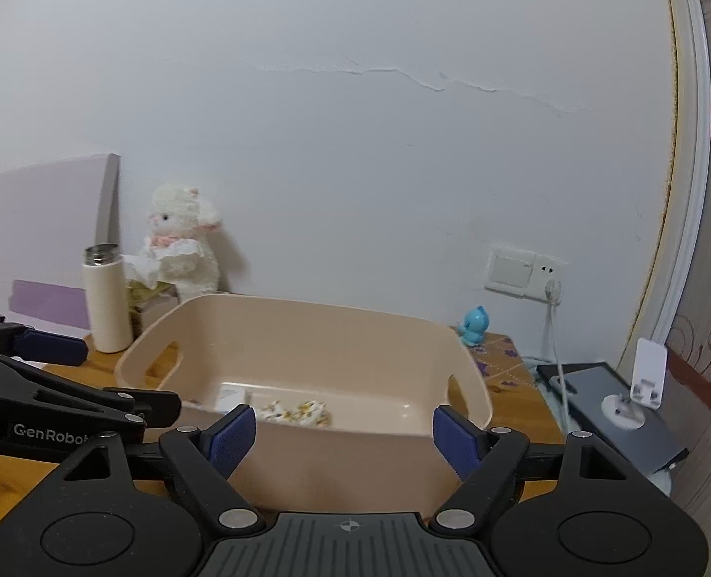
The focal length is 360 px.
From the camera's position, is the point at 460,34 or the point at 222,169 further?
the point at 222,169

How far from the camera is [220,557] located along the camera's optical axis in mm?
42

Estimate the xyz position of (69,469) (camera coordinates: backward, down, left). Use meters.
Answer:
(-0.058, 0.040, 0.066)

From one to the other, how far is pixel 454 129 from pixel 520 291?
1.106 ft

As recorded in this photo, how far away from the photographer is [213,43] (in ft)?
1.896

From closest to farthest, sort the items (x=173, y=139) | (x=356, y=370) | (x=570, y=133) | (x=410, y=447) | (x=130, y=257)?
1. (x=410, y=447)
2. (x=356, y=370)
3. (x=130, y=257)
4. (x=570, y=133)
5. (x=173, y=139)

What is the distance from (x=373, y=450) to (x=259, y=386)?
0.816ft

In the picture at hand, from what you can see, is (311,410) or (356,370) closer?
(311,410)

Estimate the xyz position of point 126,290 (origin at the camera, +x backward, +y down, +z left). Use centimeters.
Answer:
(-48.0, -0.6, 34.4)

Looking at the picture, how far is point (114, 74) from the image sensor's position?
599 mm

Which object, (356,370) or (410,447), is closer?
(410,447)

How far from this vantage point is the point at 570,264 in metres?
0.662

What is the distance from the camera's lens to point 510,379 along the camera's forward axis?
547mm

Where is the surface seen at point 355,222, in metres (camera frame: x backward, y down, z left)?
(-0.680, -0.123, 0.000)

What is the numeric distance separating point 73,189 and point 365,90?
0.658 meters

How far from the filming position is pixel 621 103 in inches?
21.22

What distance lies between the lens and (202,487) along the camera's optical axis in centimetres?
6.2

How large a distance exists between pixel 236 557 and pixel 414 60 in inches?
27.99

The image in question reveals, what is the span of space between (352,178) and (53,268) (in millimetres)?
716

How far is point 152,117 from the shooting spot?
0.633 m

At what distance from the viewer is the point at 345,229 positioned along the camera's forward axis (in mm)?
686

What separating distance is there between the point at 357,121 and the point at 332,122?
4.5 centimetres

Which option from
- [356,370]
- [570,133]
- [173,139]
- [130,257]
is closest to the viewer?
[356,370]
